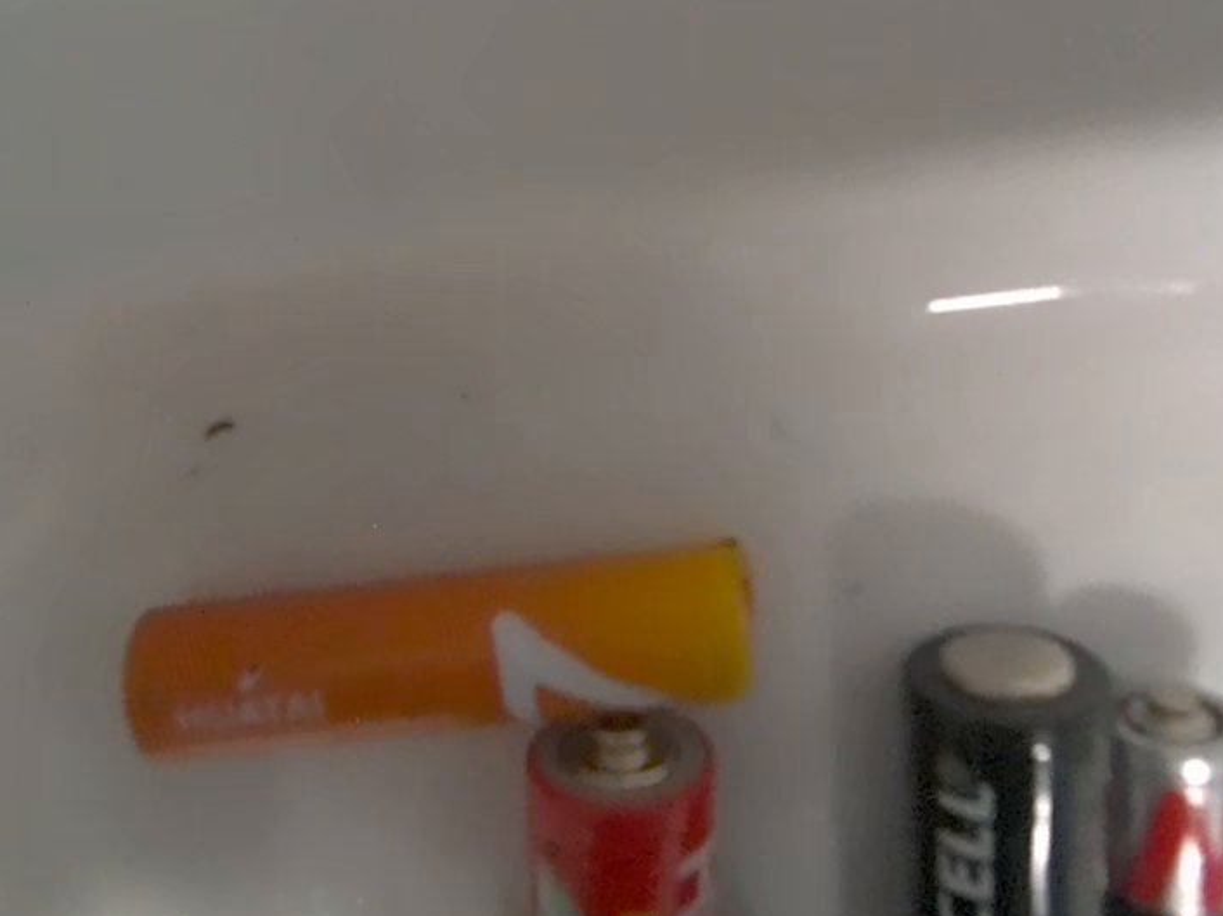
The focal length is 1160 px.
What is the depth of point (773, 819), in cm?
8.5
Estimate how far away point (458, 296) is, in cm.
7.9
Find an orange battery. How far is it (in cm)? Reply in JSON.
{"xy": [633, 629], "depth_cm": 7.6}
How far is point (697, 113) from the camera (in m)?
0.076
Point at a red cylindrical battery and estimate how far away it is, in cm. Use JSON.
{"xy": [621, 767], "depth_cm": 7.5}
